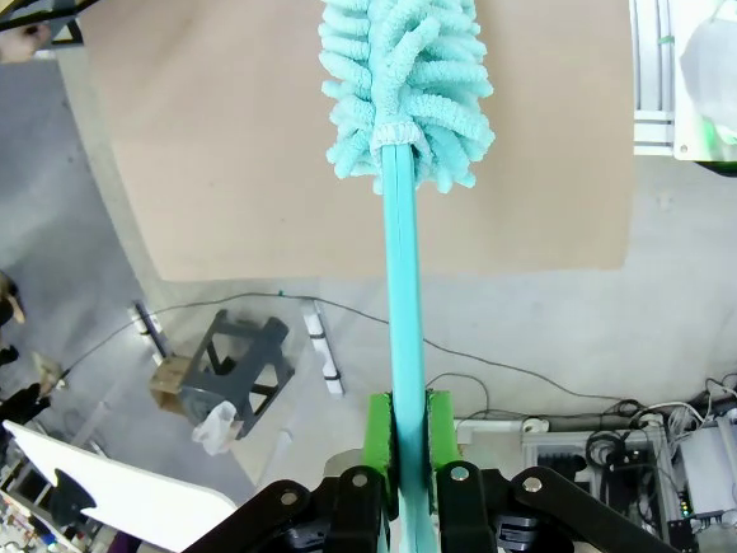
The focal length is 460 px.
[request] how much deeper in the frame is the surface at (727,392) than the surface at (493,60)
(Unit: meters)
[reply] about 1.07 metres
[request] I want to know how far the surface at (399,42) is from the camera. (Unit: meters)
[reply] about 0.13 metres
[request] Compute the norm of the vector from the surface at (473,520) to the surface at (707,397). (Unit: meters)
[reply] about 2.01 metres
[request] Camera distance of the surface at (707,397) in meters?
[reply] about 1.49 metres
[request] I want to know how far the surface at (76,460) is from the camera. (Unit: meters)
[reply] about 1.21 metres
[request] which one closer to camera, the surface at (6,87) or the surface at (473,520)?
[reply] the surface at (473,520)
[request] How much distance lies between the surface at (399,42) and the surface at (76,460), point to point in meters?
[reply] about 1.59 metres
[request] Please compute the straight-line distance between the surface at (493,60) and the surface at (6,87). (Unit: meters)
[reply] about 2.18 metres
